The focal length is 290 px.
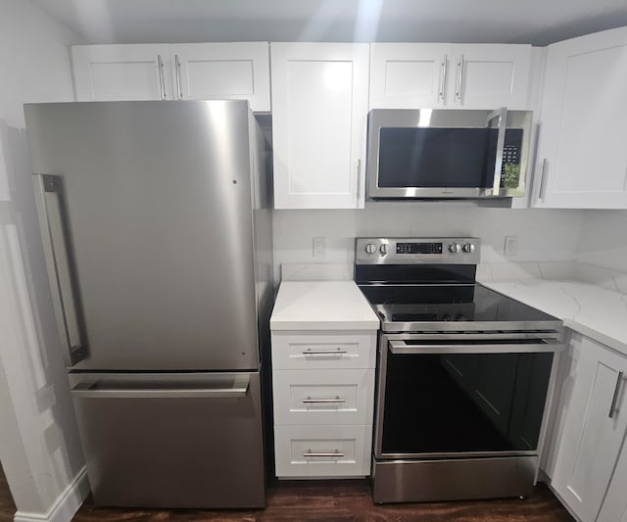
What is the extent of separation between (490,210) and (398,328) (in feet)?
3.80

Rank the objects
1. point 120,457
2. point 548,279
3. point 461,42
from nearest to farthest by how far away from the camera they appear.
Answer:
point 120,457, point 461,42, point 548,279

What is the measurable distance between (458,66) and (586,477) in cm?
192

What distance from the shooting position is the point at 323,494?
4.85ft

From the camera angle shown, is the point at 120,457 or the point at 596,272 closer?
the point at 120,457

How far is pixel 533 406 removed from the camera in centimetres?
133

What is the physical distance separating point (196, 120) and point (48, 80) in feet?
2.86

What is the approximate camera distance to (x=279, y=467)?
1.44 metres

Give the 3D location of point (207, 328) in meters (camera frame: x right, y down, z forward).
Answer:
(-0.43, 0.28, 1.19)

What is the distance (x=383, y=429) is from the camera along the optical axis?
1344mm

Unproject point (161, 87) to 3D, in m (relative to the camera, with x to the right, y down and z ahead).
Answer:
(-0.75, -0.86, 1.44)

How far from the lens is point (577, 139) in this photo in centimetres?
144

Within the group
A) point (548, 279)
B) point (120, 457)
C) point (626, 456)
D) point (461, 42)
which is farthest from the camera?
point (548, 279)

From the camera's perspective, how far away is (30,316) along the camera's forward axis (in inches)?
47.5

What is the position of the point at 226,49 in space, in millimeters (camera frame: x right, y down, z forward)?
(-421, -1028, 1416)

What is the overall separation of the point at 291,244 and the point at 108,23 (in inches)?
55.8

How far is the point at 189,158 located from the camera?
1.07m

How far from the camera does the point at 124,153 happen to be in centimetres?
106

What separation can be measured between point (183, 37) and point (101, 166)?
951 mm

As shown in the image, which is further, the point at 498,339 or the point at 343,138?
the point at 343,138

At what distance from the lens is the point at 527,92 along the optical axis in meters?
1.49

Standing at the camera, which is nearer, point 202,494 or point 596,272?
point 202,494

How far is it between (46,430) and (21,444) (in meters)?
0.09
